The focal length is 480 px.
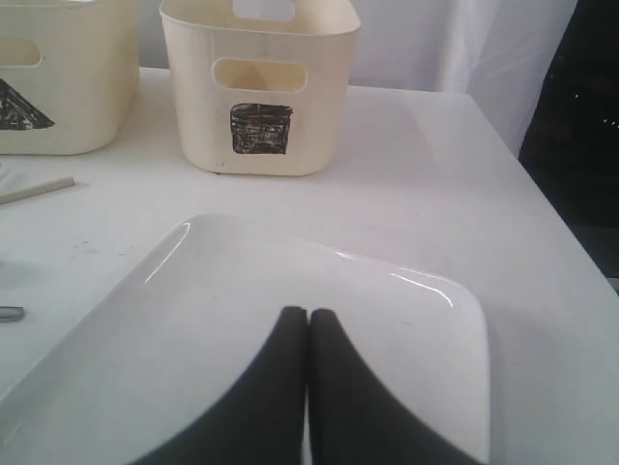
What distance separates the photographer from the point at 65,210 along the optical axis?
16.60 inches

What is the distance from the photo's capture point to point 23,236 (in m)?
0.39

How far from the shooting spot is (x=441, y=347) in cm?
32.2

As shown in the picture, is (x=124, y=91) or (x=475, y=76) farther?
(x=475, y=76)

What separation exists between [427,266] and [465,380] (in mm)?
115

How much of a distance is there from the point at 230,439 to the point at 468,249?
389 millimetres

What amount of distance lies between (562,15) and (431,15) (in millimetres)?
196

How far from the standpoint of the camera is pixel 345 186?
1.629 ft

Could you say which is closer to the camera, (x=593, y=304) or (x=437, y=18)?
(x=593, y=304)

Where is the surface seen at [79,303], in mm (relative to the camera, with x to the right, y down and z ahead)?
(-158, 62, 332)

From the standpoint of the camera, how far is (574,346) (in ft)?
1.11

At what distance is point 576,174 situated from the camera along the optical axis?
3.656 ft

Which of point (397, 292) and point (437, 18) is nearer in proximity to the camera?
point (397, 292)

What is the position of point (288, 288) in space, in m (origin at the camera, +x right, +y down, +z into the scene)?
(-0.015, 0.056, 0.358)

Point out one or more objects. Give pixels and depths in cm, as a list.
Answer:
- white plate (194, 321): 32.5 cm
- triangle bin (58, 92): 44.5 cm

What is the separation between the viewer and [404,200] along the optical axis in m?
0.48

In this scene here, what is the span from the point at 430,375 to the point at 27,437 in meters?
0.23

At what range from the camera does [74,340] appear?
28.6 cm
